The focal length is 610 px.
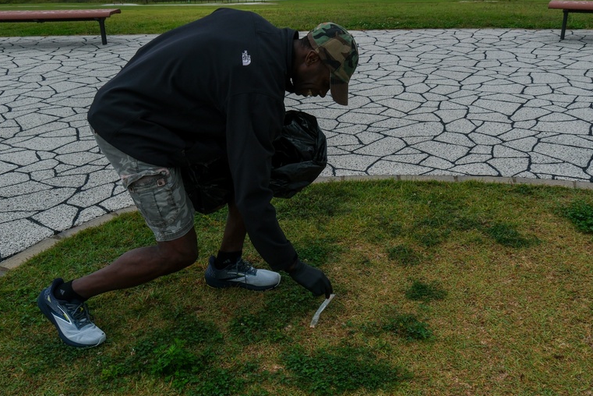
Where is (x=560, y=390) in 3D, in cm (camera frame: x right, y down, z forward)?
(108, 78, 250)

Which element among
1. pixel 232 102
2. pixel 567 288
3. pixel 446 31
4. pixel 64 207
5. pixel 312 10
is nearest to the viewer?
pixel 232 102

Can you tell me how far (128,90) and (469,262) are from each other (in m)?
2.11

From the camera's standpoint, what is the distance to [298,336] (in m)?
2.91

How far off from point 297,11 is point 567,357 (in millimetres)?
13269

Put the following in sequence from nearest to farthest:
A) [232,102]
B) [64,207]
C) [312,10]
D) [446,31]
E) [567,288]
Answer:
[232,102] → [567,288] → [64,207] → [446,31] → [312,10]

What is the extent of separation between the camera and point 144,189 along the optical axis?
2545 millimetres

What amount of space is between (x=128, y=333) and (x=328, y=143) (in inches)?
119

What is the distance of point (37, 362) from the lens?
9.18 ft

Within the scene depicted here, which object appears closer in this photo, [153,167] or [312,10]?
[153,167]

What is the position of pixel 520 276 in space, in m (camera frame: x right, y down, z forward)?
(1.22, 0.43, 3.31)

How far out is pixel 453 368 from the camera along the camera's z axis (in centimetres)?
265

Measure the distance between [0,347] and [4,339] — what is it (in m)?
0.07

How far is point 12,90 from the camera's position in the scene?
784 centimetres

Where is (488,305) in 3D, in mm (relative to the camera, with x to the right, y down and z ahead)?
(971, 540, 3080)

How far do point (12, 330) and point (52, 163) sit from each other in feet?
8.44

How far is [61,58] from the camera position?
9.85 m

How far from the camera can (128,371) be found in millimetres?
2720

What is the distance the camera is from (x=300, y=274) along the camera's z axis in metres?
2.59

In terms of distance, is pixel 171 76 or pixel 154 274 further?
pixel 154 274

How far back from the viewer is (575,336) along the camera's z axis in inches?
111

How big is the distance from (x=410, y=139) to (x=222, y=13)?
11.2 feet

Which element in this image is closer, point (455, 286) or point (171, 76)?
point (171, 76)
